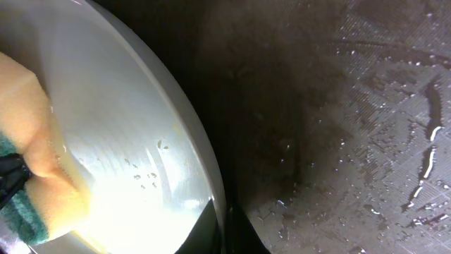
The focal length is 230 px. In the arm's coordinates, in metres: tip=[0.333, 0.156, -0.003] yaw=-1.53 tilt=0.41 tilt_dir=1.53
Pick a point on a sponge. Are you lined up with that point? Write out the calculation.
Sponge: at (46, 210)
Where the gripper would land: (227, 203)
Gap right in the image ≈ -0.109 m
Gap up in the image ≈ -0.031 m
Image right, in the arm's axes = (cos(yaw), sin(yaw)) = (cos(-1.53), sin(-1.53)) = (0.041, -0.999)
Image up, in the arm's axes = (-sin(yaw), cos(yaw)) = (0.999, 0.041)
Move = gap right × image right + gap up × image up = -0.109 × (0.041, -0.999) + (-0.031) × (0.999, 0.041) = (-0.035, 0.108) m
Goal = tip + move = (0.333, 0.156) + (-0.035, 0.108) = (0.298, 0.264) m
Length of the move = √((-0.035)² + 0.108²) = 0.114 m
Lined up (within 0.02 m)? 0.114 ≥ 0.02, so no
